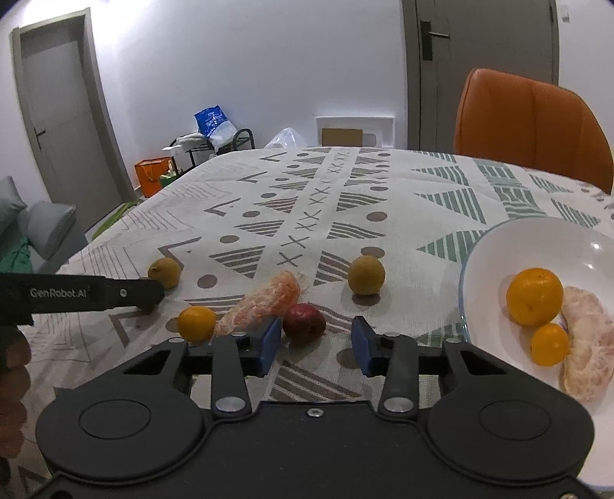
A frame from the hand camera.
**distance from camera to the white plate at x=537, y=245? Use cm. A rough figure will do. Don't use digits.**
seventeen centimetres

**Is the dark red fruit at x=304, y=323 more distant from the camera than 33 centimetres? Reply YES or NO.**
NO

**How much more depth does the spot at x=283, y=84 have than the spot at x=449, y=199? Use cm. A rough figure will do. Don't use digits.**
one hundred twenty-four centimetres

